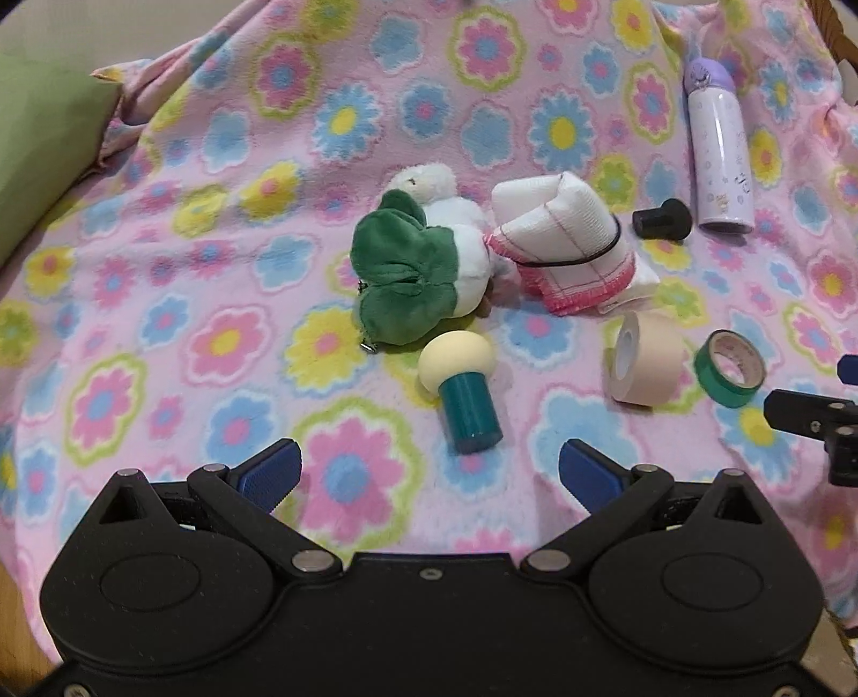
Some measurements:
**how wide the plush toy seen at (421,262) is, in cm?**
7.3

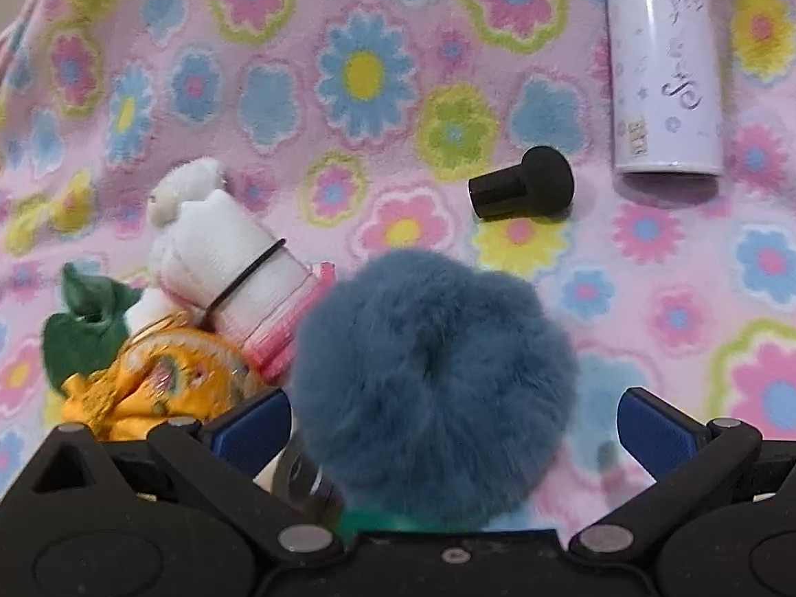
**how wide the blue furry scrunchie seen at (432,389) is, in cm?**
9.9

